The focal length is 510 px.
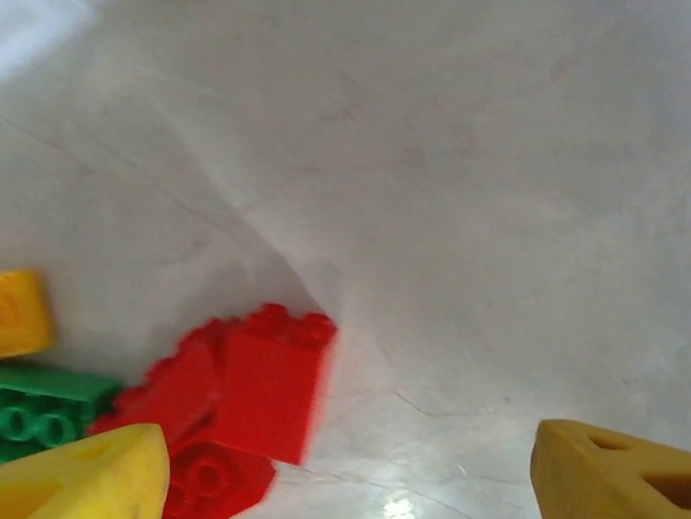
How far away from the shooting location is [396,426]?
0.608 feet

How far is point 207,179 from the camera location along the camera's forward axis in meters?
0.186

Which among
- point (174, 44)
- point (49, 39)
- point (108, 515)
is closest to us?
point (108, 515)

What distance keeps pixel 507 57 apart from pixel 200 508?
0.187 metres

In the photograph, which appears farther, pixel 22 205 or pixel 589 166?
pixel 22 205

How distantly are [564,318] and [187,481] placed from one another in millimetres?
143

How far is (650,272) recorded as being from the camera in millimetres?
166

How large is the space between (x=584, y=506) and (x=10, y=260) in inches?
8.51

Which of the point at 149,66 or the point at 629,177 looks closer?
the point at 629,177

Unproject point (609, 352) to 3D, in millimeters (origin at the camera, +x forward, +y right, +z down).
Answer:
(171, 89, 31)

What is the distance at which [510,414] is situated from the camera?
17.9 cm

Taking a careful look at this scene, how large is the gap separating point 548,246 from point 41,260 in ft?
0.631

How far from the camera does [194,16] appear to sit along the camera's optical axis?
0.589ft

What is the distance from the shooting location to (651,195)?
16.4 cm

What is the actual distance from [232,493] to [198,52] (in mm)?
157

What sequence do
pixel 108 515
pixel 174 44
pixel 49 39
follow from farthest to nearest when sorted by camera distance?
1. pixel 174 44
2. pixel 49 39
3. pixel 108 515

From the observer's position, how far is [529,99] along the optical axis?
0.166 m

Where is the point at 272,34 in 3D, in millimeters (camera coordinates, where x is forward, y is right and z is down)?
(176, -26, -79)

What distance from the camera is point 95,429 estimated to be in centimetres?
17.3

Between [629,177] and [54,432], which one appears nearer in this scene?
[629,177]

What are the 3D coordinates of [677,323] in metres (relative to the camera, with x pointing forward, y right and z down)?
(0.167, 0.110, 0.021)

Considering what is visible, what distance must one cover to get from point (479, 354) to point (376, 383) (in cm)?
3.8

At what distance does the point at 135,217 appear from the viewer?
0.192m
